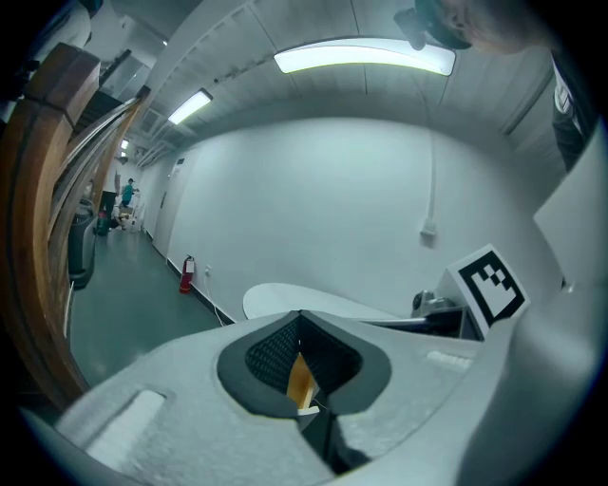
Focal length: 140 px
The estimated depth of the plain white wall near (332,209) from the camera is 39.6 inches.
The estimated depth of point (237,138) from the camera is 61.7 inches.
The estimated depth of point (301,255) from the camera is 41.2 inches.
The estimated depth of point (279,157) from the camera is 49.1 inches.
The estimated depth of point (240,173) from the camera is 55.7 inches.
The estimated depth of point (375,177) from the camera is 36.3 inches.
